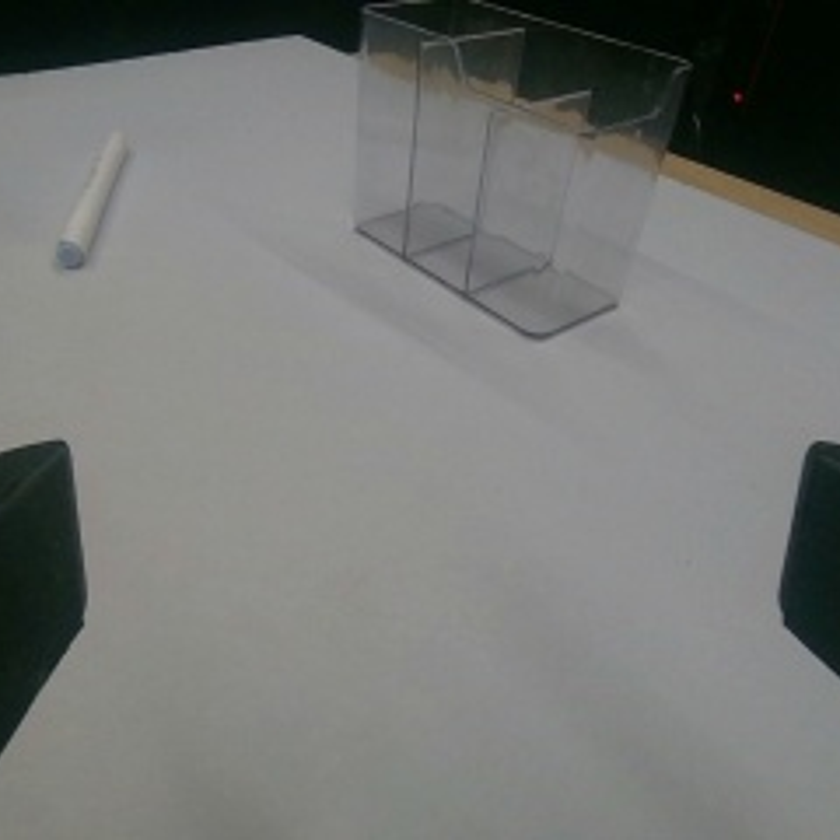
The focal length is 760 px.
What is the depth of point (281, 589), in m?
0.209
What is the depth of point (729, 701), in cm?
18.9
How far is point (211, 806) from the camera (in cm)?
16.2
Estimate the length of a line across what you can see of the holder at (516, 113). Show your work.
Physical size ≈ 13.4 cm
Edge pixels: (357, 126), (646, 209)
Size in the image = sqrt((646 - 357)^2 + (209 - 126)^2) = 301 px
